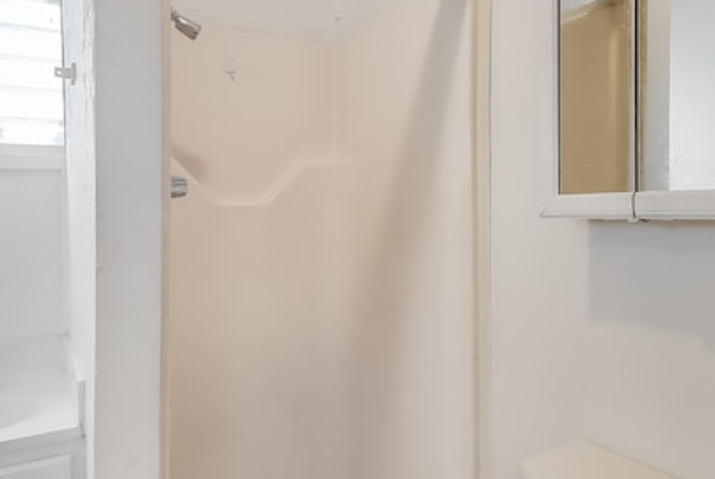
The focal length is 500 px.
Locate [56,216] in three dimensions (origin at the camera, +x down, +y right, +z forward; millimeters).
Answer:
(-80, -994, 1679)

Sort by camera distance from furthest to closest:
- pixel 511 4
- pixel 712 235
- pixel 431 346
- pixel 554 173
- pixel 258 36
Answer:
pixel 258 36, pixel 431 346, pixel 511 4, pixel 554 173, pixel 712 235

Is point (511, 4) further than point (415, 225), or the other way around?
point (415, 225)

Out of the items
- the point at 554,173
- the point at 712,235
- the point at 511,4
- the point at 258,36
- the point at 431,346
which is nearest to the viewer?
the point at 712,235

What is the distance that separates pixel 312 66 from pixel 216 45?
0.35 meters

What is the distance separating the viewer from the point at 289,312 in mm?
1847

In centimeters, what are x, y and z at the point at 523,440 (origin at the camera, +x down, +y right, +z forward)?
(45, 38, 114)

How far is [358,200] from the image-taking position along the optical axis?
178 cm

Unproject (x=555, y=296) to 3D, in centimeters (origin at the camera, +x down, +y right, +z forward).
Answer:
(12, 42, 104)

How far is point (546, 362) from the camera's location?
1.07 metres

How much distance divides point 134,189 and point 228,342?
0.97 meters

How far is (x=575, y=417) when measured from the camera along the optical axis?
101 centimetres

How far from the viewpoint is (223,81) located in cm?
172

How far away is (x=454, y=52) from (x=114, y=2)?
2.66 ft

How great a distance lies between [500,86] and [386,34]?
0.59m

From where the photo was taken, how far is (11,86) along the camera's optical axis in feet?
5.38

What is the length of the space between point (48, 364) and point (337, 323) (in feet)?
3.15

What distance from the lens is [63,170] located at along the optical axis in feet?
5.47

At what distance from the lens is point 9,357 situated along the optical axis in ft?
5.37

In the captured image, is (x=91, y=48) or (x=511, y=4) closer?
(x=91, y=48)

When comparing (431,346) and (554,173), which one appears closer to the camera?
(554,173)

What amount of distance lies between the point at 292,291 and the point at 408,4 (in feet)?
3.44

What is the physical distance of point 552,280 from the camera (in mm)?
1050
